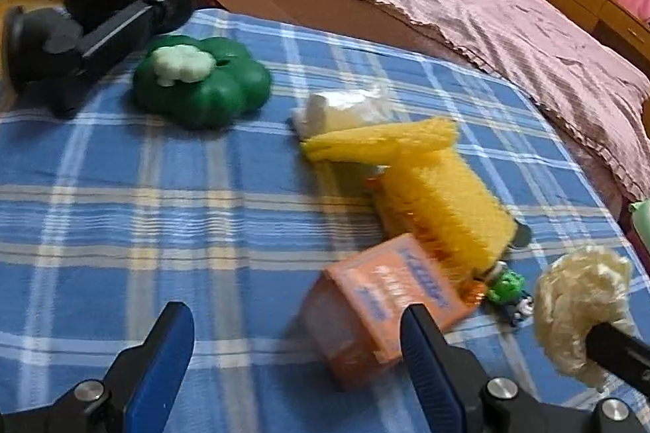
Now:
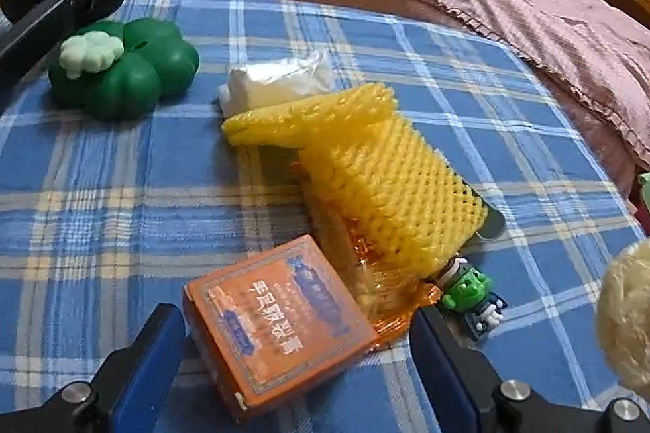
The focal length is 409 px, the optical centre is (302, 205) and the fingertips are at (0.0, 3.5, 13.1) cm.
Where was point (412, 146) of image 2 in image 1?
[463, 170]
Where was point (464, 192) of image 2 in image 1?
[500, 210]
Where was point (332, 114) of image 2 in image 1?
[418, 140]
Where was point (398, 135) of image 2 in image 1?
[452, 161]
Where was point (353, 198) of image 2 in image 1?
[425, 209]
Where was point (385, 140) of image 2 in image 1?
[446, 164]
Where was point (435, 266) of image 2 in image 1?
[486, 266]
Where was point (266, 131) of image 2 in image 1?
[353, 150]
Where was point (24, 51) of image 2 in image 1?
[108, 53]
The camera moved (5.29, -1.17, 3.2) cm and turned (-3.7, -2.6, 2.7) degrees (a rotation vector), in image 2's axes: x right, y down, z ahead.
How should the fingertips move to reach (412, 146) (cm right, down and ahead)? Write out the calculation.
In image 1: (463, 170)
Lens distortion: too large to triangulate
Depth by eye ~ 20.0 cm
Right of the camera ~ 5.6 cm
Down from the camera ~ -3.0 cm
From the fingertips = (right, down, depth) - fingertips = (5.6, -3.0, 20.0) - (0.0, 3.5, 13.1) = (5.6, -6.5, 6.9) cm
Between the fingers? no
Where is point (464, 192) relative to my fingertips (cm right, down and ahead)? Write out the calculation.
In image 1: (500, 210)
Lens distortion: too large to triangulate
Depth by eye ~ 20.3 cm
Right of the camera ~ 8.5 cm
Down from the camera ~ -0.7 cm
From the fingertips = (right, down, depth) - fingertips = (8.5, -0.7, 20.3) - (0.0, 3.5, 13.1) = (8.5, -4.2, 7.2) cm
Between the fingers? no
